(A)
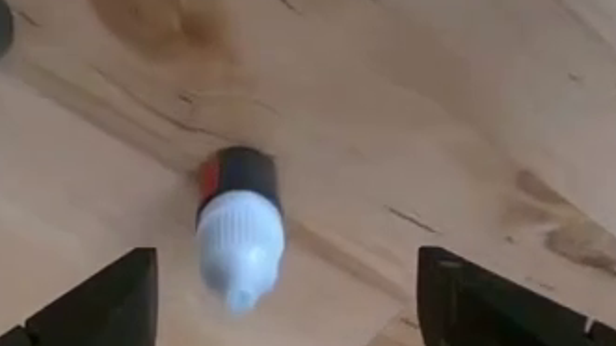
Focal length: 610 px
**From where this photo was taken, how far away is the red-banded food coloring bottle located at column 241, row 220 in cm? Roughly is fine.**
12 centimeters

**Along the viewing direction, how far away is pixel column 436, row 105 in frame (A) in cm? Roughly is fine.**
14 centimeters

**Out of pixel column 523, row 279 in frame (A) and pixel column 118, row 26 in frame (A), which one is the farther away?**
pixel column 523, row 279 in frame (A)

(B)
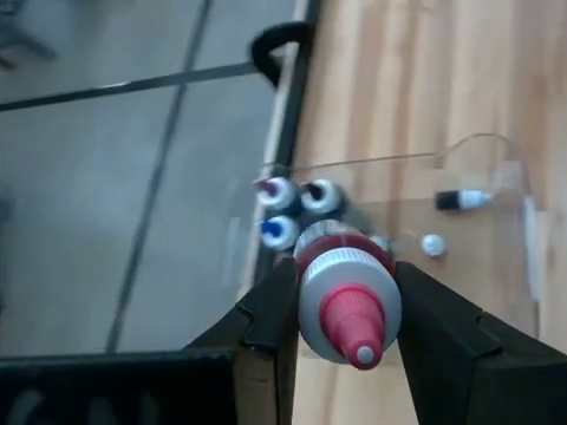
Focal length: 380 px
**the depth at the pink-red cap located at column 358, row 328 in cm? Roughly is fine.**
8 centimeters

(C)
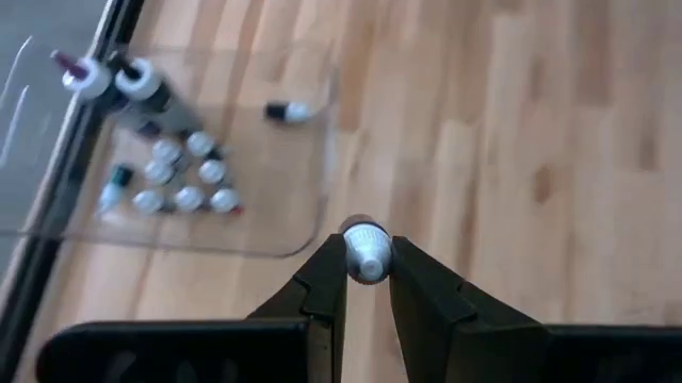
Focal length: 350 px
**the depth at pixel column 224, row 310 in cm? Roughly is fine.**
33 centimeters

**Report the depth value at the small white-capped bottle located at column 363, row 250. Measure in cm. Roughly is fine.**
10 centimeters

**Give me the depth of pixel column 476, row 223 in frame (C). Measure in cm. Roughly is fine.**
35 centimeters

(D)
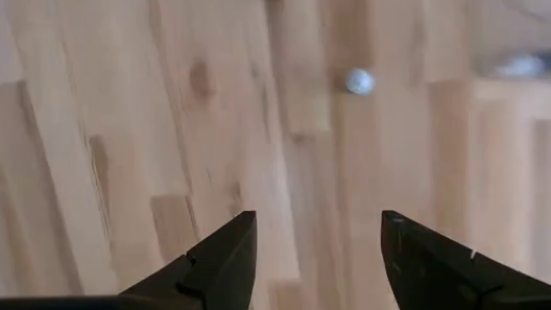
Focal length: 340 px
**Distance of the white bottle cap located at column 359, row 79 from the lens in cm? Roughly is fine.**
25 centimeters

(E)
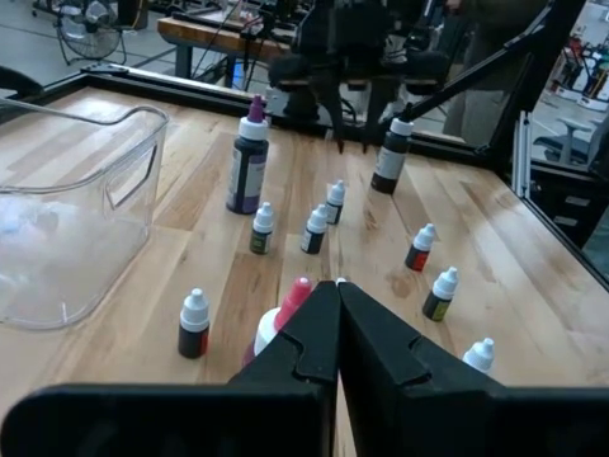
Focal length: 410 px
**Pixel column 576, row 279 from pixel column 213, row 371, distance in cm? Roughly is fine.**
41 centimeters

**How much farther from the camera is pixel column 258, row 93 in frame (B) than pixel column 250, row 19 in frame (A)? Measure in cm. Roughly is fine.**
164 centimeters

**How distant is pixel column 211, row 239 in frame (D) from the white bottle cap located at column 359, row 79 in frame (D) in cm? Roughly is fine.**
20 centimeters

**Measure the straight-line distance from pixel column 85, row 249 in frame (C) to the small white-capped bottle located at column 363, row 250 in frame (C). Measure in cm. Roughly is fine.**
36 centimeters

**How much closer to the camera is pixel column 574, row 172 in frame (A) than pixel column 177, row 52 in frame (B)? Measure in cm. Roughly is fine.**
204 centimeters

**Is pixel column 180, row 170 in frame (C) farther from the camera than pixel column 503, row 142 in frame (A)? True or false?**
true

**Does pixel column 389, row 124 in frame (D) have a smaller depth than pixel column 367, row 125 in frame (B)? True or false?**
true

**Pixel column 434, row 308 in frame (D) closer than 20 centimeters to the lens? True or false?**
true

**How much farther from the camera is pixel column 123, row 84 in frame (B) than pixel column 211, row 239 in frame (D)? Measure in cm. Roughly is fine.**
227 centimeters

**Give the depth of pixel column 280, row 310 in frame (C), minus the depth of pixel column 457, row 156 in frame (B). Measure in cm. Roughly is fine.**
-32 centimeters

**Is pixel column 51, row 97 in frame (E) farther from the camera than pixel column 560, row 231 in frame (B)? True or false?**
true

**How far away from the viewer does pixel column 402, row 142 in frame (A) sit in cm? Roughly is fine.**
15 centimeters

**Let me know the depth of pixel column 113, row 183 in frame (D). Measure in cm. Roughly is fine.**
32 centimeters

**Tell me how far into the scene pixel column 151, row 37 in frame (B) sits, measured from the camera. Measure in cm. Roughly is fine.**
236 centimeters

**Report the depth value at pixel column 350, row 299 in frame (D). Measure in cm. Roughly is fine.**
32 centimeters

